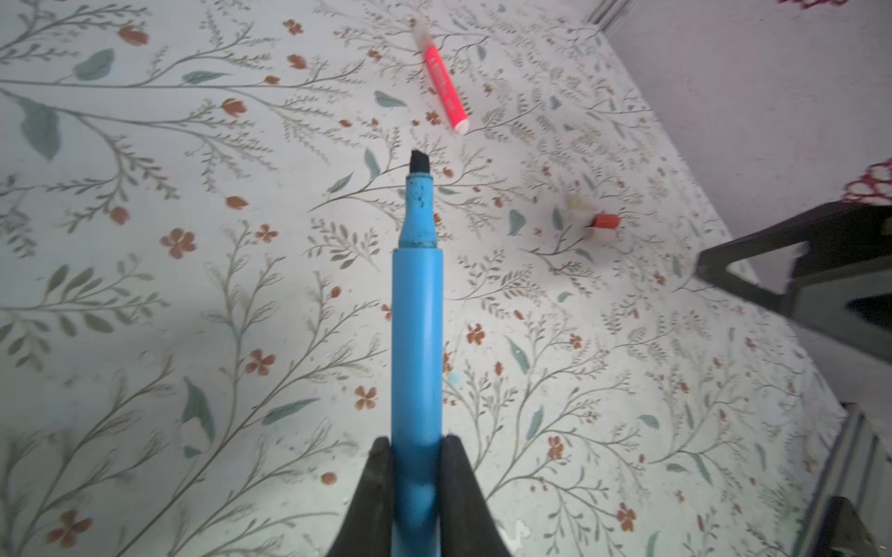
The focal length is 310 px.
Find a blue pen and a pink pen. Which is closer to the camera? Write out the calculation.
Blue pen: at (416, 354), depth ≈ 8.4 cm
Pink pen: at (438, 70), depth ≈ 32.1 cm
Compare the depths: 8.4 < 32.1
Closer: blue pen
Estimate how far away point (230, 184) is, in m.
0.203
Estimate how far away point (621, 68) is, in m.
0.575
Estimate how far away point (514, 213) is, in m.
0.306
